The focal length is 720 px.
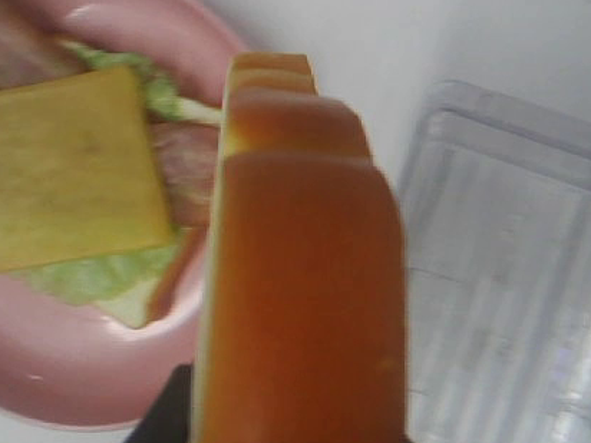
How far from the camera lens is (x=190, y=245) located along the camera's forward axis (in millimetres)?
317

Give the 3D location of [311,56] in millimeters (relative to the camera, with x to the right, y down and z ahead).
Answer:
(7, -75, 329)

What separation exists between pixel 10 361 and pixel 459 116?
0.773 feet

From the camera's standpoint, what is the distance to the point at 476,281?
32.2 centimetres

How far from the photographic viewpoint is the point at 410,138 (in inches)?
12.78

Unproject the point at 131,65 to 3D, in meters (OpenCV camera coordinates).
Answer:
(-0.071, -0.068, 0.311)

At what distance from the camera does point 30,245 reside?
308 millimetres

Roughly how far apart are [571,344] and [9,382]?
0.253m

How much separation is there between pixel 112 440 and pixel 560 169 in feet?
0.786

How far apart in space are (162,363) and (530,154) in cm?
19.0

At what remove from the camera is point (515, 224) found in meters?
0.321

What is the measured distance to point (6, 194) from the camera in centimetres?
30.9

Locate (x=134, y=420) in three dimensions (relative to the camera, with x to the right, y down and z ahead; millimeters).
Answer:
(-71, 87, 311)

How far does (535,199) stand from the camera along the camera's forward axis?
32.0 cm

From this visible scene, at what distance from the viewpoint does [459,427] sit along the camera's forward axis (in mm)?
322

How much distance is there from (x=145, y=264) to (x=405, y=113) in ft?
0.437

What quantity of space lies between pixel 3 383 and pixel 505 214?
240 mm

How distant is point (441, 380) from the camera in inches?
12.73
